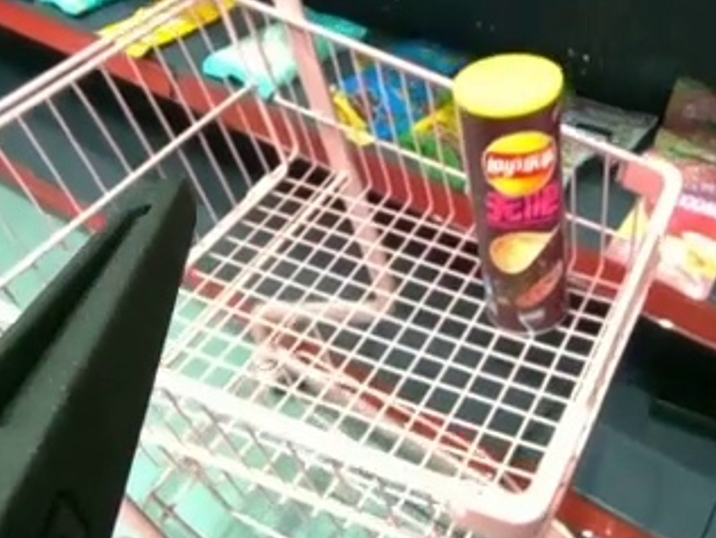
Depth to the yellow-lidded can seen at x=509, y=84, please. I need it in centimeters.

Its depth is about 45.9 cm.

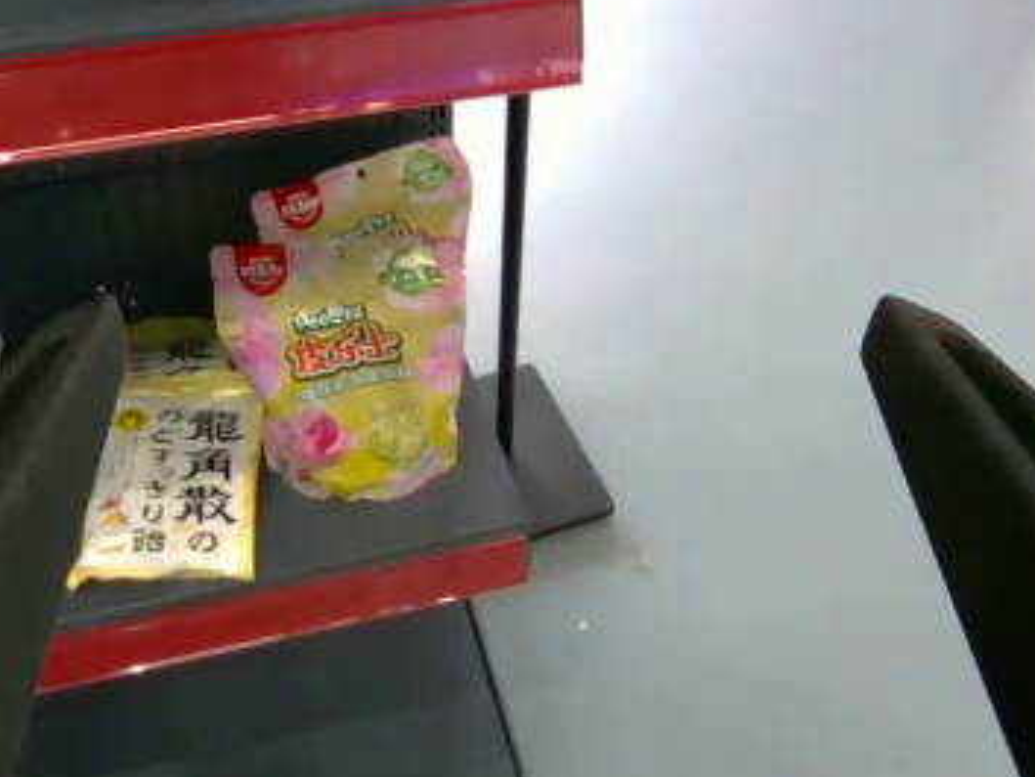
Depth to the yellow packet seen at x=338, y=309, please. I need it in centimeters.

Its depth is about 66.1 cm.

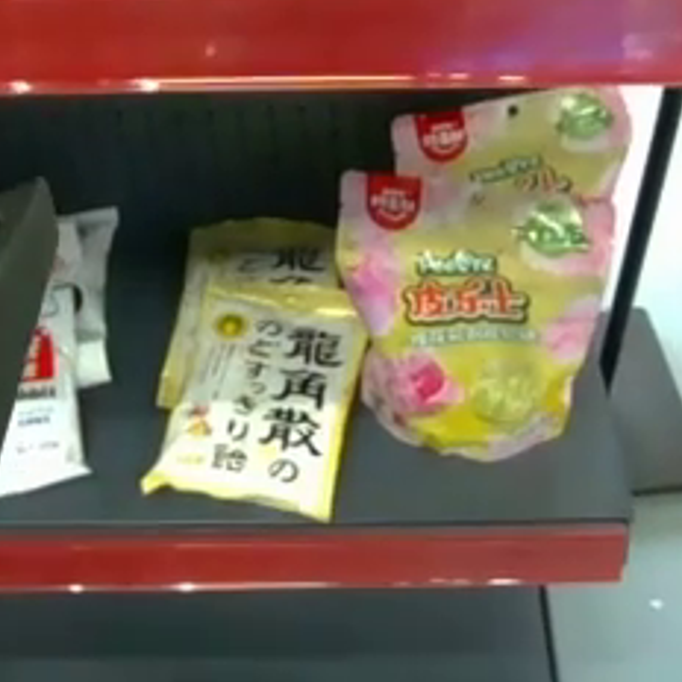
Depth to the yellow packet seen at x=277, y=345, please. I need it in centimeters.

Its depth is about 74.1 cm.

